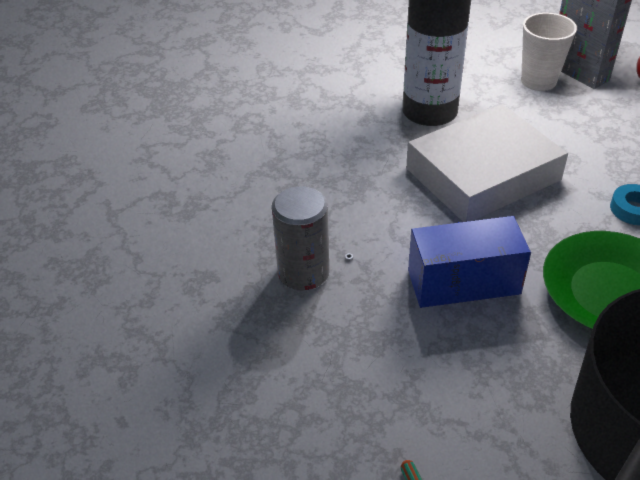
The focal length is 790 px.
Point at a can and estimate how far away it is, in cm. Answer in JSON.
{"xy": [301, 237], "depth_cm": 92.0}
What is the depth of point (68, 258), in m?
1.041
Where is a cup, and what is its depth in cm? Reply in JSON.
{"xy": [545, 51], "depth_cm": 122.3}
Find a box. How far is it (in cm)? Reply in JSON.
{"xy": [485, 162], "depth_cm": 108.3}
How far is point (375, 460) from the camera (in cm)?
82.2
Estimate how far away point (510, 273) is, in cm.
94.6
